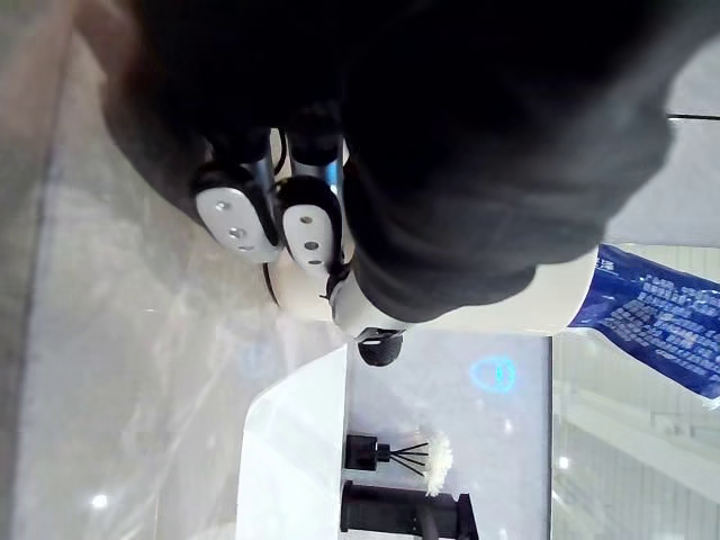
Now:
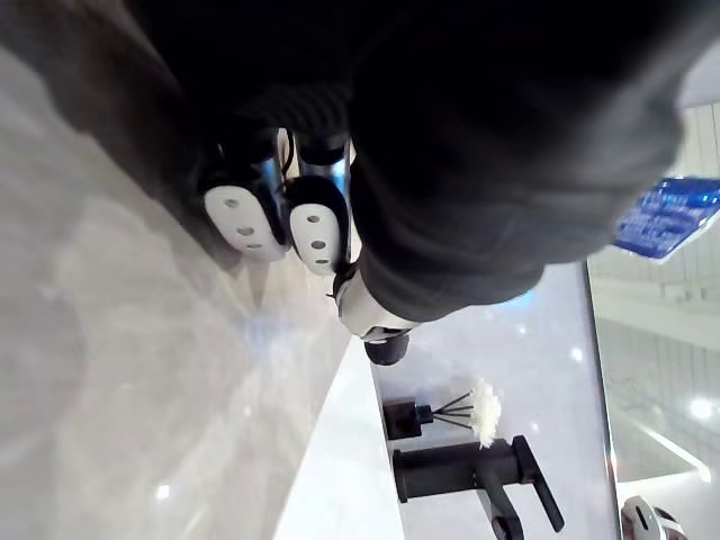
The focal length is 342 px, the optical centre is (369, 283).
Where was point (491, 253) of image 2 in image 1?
on the gripper
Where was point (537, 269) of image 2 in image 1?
on the gripper
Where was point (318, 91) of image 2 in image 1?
on the gripper
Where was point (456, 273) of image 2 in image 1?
on the gripper
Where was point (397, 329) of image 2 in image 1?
on the gripper
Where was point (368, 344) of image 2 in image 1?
on the gripper
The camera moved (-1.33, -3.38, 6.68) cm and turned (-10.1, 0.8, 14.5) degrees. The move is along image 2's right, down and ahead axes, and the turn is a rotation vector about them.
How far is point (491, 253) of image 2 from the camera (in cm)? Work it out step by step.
Same point in image 1: it moves with the camera, so can't triangulate
Depth ~ 6.1 cm
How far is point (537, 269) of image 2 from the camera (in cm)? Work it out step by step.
Same point in image 1: it moves with the camera, so can't triangulate
Depth ~ 6.7 cm
